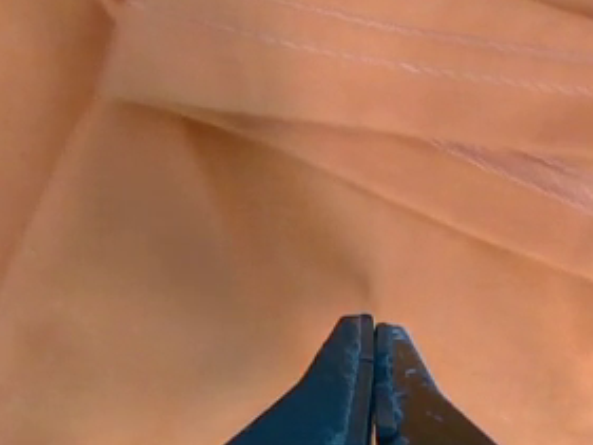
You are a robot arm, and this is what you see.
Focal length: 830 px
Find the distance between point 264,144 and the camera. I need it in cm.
Roughly 14.6 cm.
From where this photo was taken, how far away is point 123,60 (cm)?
I'd say 13.1 cm.
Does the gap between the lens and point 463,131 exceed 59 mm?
yes
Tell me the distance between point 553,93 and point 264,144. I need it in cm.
Around 5.3 cm.
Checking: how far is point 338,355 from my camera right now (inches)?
It's roughly 4.9 in from the lens.
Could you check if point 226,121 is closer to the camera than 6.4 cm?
no
